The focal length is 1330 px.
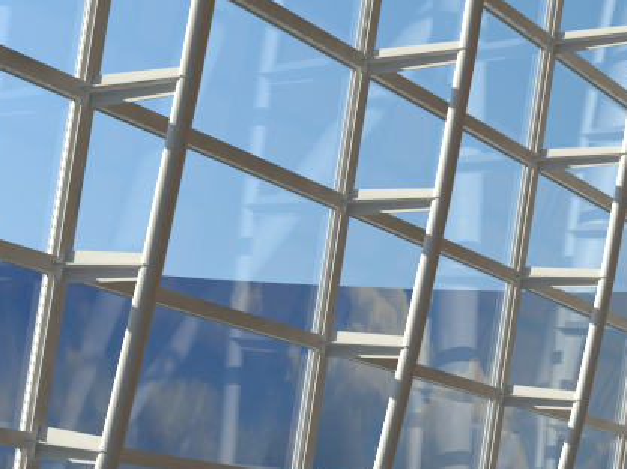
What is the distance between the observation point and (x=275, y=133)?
10055 mm

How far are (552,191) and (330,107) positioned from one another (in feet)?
11.4

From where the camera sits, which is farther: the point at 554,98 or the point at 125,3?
the point at 554,98

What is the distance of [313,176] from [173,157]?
104 inches

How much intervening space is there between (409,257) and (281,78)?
2105 millimetres

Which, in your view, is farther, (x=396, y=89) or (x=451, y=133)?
(x=396, y=89)

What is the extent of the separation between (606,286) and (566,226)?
154 centimetres

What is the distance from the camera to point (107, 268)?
8.07 metres

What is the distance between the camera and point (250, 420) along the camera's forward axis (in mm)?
9784

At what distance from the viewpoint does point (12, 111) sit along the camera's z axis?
26.8ft

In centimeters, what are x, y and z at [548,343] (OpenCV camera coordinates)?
(231, 108, 1316)

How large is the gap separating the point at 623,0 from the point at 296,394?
629 cm

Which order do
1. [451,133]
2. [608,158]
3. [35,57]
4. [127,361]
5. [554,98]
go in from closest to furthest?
[127,361], [35,57], [451,133], [608,158], [554,98]

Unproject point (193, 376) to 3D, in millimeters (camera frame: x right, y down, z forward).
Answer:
(-850, 998, 9330)

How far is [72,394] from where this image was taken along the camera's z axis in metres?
8.47

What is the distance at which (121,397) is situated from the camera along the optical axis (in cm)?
767

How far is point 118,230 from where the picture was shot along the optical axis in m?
8.81

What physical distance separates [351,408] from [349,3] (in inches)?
124

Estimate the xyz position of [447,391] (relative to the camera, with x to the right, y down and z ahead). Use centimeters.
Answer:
(119, 139, 1180)

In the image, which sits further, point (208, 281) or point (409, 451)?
point (409, 451)

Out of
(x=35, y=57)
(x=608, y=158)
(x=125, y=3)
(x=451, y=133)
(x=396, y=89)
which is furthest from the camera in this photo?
(x=608, y=158)

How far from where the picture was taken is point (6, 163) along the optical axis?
8.13 meters

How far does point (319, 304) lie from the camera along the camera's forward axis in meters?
10.4
